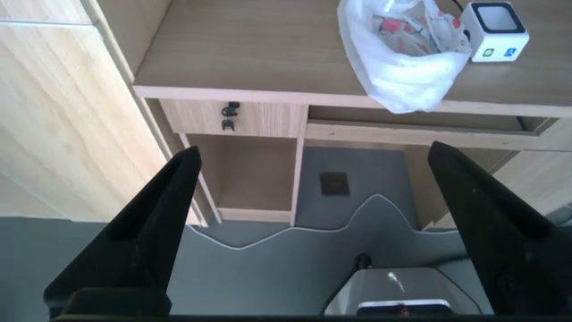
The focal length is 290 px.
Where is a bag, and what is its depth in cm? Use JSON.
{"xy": [406, 41], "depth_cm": 62.7}
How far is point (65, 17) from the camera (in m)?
0.426
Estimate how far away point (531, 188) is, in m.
0.816
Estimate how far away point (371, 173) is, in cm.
127.5
